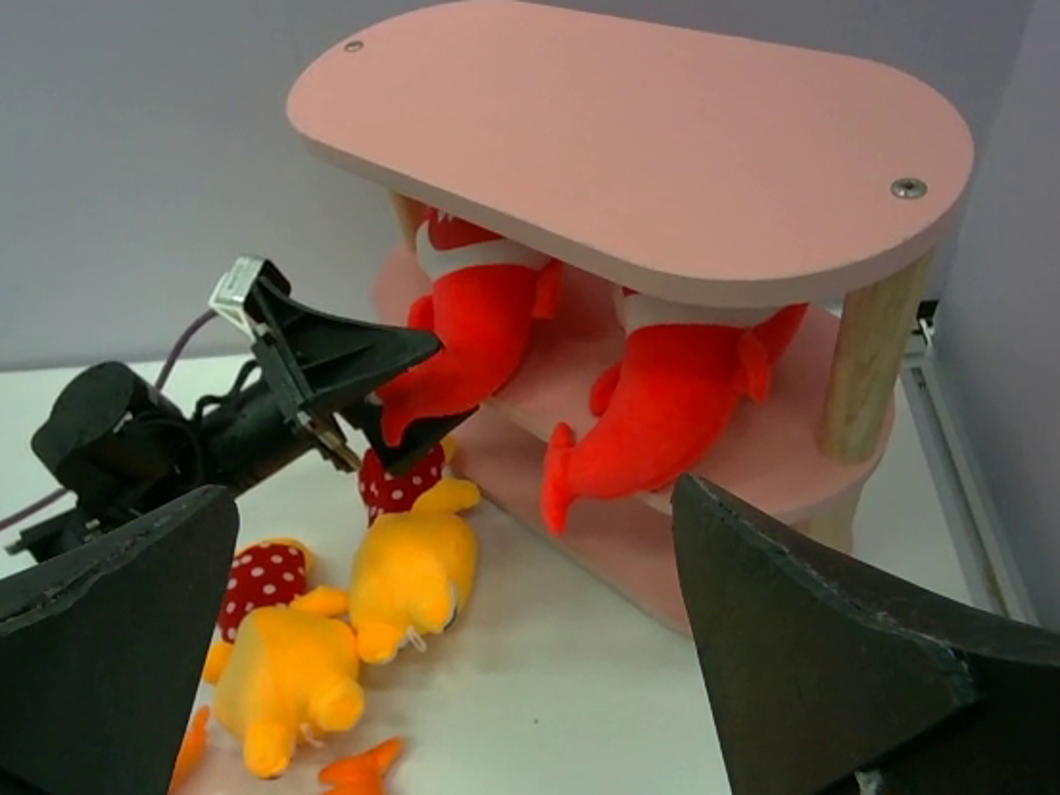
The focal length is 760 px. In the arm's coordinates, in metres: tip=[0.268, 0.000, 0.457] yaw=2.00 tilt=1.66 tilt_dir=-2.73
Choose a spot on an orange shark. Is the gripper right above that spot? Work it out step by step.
Orange shark: at (494, 285)
Spot straight below the gripper: (522, 675)
Offset right in the image ≈ -0.021 m
Offset up in the image ≈ 0.301 m
Image right, in the arm's axes = (cos(yaw), sin(yaw)) = (cos(2.00), sin(2.00)) = (-0.416, 0.909)
Image up, in the arm's axes = (-sin(yaw), cos(yaw)) = (-0.909, -0.416)
Move = offset right × image right + offset up × image up = -0.021 × (-0.416, 0.909) + 0.301 × (-0.909, -0.416) = (-0.265, -0.144) m
Target = tip + move = (0.268, 0.000) + (-0.265, -0.144) = (0.003, -0.144) m
Length of the move = √((-0.265)² + (-0.144)²) = 0.302 m
Lined up (within 0.02 m)? 0.302 ≥ 0.02, so no
